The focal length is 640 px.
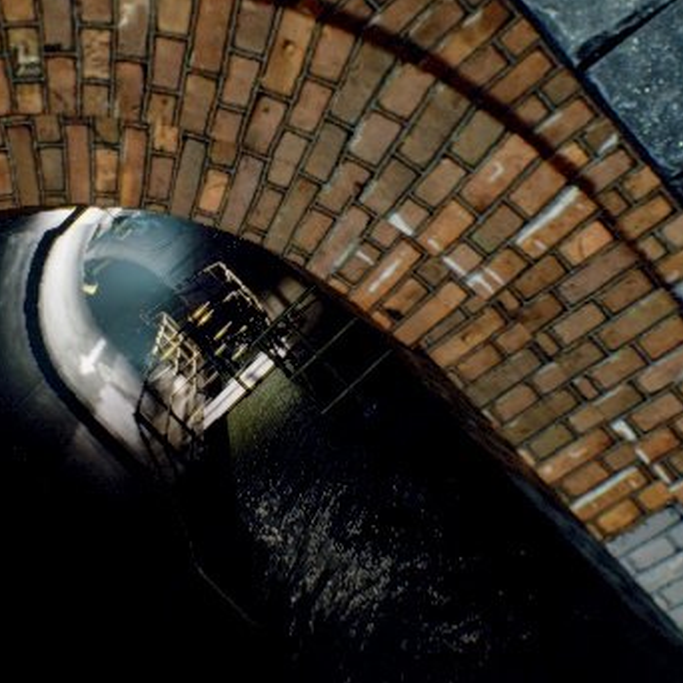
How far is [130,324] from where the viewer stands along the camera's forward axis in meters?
29.4

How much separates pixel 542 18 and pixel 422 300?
87 cm

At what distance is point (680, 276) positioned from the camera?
2087 millimetres

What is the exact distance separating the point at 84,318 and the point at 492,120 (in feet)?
42.7

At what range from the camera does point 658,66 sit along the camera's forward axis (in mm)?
1654

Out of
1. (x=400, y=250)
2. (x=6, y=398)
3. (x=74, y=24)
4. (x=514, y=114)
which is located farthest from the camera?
(x=6, y=398)

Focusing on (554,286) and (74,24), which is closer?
(74,24)

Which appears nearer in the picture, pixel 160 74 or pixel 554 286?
pixel 160 74

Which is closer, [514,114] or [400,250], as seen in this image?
[514,114]

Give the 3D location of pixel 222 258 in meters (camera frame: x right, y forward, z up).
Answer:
(-3.52, 18.05, 2.44)

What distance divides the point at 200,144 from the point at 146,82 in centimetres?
26

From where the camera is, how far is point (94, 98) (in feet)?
5.60

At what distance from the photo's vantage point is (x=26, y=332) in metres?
9.12

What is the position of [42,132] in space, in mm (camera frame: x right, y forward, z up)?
(-947, 1839, 661)

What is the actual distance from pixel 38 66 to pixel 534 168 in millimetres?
1425

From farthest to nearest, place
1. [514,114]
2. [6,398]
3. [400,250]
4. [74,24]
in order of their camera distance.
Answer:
[6,398], [400,250], [514,114], [74,24]

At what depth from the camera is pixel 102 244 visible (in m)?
18.0

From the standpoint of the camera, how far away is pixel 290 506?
8312 millimetres

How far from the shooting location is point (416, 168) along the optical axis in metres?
1.82

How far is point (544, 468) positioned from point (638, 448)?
32 centimetres

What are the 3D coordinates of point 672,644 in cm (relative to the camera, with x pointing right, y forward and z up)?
(146, 340, -135)

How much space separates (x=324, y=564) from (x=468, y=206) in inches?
223

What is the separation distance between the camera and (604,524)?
8.17 feet
